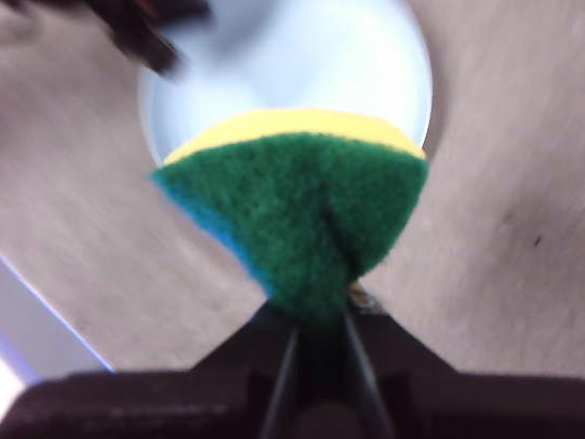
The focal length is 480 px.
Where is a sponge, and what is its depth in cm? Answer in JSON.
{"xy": [307, 192], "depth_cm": 9.6}
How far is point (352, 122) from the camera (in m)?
0.11
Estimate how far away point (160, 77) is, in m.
0.37
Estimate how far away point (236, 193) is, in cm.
9.7
